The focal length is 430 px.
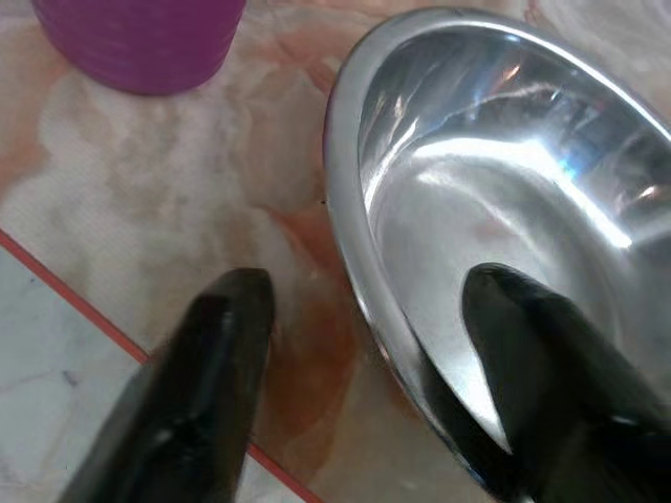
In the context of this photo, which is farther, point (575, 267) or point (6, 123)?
point (575, 267)

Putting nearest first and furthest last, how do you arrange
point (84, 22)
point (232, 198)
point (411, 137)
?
point (84, 22), point (232, 198), point (411, 137)

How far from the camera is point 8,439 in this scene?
8.9cm

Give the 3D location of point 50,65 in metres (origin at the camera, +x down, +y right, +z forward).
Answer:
(-0.055, -0.086, 0.124)

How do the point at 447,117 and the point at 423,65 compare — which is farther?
the point at 447,117

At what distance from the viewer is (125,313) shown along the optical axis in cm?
10.5

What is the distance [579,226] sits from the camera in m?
0.179

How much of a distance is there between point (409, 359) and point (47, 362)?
3.21 inches

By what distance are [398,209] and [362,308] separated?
7.4cm

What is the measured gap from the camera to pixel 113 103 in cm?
12.7

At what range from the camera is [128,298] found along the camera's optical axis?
0.349 feet

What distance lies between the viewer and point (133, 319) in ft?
0.344

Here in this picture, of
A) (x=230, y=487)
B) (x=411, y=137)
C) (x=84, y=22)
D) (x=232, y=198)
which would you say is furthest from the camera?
(x=411, y=137)

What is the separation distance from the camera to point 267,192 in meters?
0.134

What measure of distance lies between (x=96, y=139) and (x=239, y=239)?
0.050 metres

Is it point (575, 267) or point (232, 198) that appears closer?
point (232, 198)

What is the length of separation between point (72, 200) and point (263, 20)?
0.102 metres

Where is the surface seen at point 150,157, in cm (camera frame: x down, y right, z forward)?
(-2.8, -5.6, 12.5)

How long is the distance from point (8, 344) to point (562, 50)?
192 millimetres

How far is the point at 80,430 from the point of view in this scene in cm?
9.3

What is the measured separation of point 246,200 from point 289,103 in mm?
45

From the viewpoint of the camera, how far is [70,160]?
0.116 metres

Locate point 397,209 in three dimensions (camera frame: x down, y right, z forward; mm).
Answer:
(-15, 20, 147)
